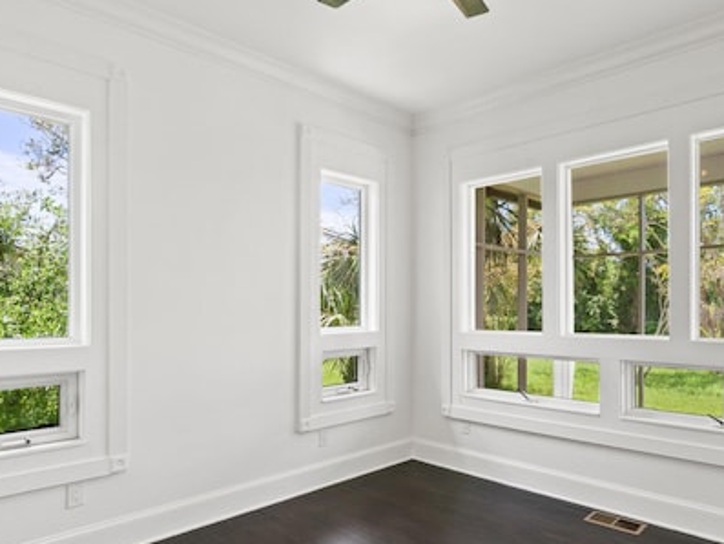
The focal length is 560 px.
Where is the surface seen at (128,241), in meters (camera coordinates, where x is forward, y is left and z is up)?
(3.33, 1.29, 0.16)

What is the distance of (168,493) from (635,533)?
2.77 metres

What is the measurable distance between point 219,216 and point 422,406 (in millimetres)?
2339

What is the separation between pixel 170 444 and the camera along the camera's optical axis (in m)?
3.45

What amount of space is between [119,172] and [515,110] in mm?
2733

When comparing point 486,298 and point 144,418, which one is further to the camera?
point 486,298

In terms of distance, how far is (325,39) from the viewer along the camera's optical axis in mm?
3634

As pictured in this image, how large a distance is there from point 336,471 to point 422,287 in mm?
1666

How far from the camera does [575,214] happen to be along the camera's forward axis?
13.0 feet

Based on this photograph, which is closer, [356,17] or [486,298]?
[356,17]

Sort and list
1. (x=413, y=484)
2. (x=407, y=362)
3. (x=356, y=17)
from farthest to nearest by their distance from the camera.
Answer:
(x=407, y=362)
(x=413, y=484)
(x=356, y=17)

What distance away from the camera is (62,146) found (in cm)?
325

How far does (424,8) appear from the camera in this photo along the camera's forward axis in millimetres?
3193

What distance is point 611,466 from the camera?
3.49 meters

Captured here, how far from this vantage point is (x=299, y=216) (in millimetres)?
4137

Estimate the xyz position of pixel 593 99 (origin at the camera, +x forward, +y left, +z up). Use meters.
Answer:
(3.72, -1.58, 1.17)

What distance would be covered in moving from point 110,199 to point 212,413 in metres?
1.40

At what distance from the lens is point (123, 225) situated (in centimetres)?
331

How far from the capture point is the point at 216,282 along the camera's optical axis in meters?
3.70

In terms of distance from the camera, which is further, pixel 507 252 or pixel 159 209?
pixel 507 252

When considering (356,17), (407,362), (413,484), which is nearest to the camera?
(356,17)

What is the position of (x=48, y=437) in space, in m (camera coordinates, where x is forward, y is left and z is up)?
(3.11, 1.62, -0.87)

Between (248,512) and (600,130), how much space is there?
11.3 feet
